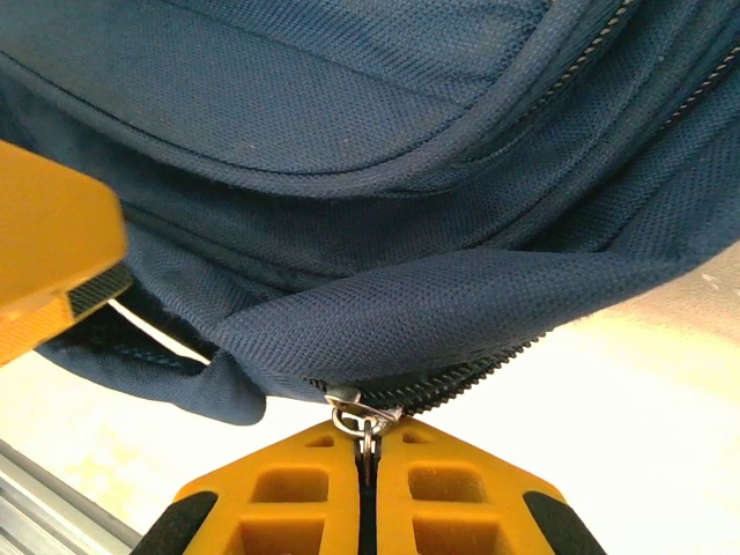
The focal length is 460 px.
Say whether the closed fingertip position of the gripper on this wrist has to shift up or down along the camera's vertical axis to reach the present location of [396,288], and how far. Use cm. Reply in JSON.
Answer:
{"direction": "up", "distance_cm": 3.2}

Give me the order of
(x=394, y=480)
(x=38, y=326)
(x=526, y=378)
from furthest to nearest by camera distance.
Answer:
(x=526, y=378) > (x=38, y=326) > (x=394, y=480)

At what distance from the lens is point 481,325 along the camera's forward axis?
70 millimetres

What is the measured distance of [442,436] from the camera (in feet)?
0.264

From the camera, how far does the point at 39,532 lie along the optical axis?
28.7 cm

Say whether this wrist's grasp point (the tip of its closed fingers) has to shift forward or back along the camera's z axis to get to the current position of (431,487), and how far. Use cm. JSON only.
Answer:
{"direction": "back", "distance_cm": 2.1}

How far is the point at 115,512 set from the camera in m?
0.255

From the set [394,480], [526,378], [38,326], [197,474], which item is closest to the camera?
[394,480]

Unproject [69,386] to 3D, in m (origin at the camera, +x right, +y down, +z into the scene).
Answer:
(-0.169, 0.063, 0.256)

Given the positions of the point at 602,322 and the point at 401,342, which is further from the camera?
the point at 602,322

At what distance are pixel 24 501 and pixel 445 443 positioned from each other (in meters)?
0.336

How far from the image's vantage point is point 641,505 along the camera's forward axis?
14.5cm

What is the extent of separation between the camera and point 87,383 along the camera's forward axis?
24.9 cm

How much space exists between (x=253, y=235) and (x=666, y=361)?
12.6 centimetres

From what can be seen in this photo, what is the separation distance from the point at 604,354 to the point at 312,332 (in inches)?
4.43

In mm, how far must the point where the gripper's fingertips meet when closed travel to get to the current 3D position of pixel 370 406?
19

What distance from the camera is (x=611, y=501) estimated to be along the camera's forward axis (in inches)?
5.83

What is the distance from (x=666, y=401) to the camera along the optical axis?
13.8 cm

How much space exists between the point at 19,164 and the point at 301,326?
5.3cm

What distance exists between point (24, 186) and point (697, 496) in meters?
0.188

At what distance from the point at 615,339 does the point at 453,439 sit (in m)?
0.089

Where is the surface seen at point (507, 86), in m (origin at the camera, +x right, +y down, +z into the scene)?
(0.022, -0.030, 0.072)

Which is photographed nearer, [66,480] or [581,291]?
[581,291]

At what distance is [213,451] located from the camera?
0.714ft

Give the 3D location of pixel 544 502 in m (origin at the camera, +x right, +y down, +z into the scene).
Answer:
(0.024, 0.030, 0.060)

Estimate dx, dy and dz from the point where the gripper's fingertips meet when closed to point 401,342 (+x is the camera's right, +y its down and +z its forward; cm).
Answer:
(0.5, -2.3, -2.4)

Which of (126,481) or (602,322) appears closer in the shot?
(602,322)
